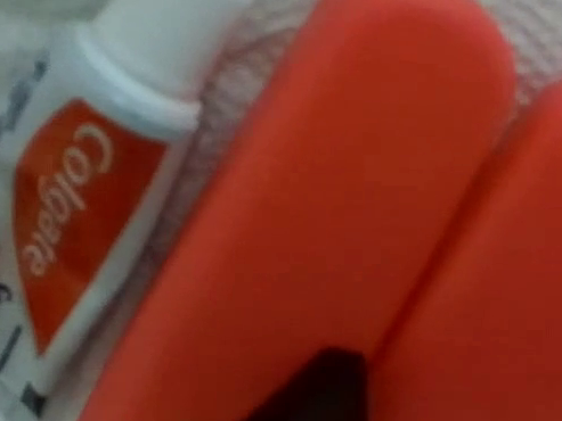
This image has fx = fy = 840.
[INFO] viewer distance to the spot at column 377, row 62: 130 mm
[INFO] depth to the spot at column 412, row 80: 131 mm
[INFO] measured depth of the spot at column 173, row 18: 136 mm
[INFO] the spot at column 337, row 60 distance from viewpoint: 130 mm
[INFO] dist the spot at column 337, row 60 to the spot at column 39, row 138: 52 mm
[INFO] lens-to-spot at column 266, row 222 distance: 137 mm
